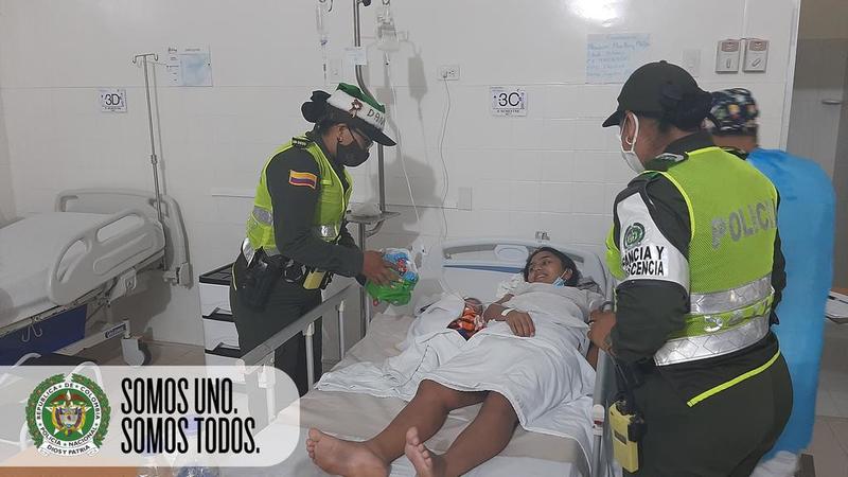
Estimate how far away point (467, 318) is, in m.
2.74
